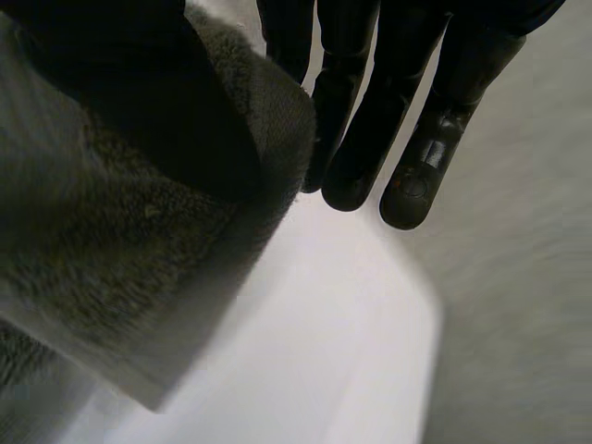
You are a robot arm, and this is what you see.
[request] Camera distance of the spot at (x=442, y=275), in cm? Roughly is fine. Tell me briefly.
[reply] That's 65 centimetres.
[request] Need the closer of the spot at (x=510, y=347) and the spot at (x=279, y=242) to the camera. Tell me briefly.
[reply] Closer: the spot at (x=279, y=242)
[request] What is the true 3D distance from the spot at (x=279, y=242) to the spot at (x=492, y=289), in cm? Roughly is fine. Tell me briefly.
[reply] It comes to 39 centimetres.
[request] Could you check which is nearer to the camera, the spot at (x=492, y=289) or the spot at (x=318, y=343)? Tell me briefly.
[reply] The spot at (x=318, y=343) is nearer.
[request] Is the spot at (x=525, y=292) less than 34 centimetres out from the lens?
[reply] No.
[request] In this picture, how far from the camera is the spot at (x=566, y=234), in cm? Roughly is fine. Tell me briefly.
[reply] Maybe 55 centimetres.
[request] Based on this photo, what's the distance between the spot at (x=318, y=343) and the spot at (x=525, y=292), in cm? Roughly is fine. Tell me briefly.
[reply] It comes to 37 centimetres.
